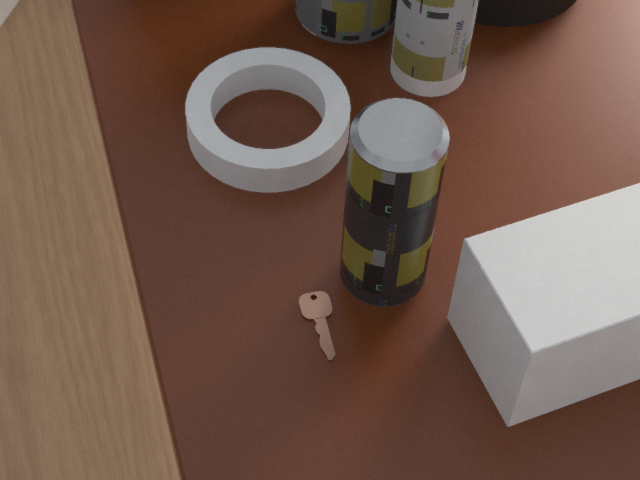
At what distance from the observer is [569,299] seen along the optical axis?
0.64 meters

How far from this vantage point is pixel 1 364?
5.755 ft

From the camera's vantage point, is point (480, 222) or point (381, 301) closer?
point (381, 301)

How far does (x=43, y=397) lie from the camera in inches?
67.86

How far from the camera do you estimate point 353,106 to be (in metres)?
0.83

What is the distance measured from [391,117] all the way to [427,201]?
50mm

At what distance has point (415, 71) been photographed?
32.31 inches

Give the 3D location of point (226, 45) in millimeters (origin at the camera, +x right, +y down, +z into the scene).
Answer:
(-67, -139, 861)

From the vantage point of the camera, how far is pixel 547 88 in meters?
0.84

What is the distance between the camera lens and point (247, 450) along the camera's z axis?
0.67 meters

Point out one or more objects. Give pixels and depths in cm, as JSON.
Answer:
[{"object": "key", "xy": [319, 316], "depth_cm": 72.2}]

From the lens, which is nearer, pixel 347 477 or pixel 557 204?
pixel 347 477

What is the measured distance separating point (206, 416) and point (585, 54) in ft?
1.29

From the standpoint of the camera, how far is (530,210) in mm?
779

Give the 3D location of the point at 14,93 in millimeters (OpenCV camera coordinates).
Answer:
(-526, -252, 2075)

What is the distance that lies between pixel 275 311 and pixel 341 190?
10.3 centimetres

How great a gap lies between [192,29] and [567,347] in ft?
1.27

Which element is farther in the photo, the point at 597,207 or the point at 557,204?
the point at 557,204
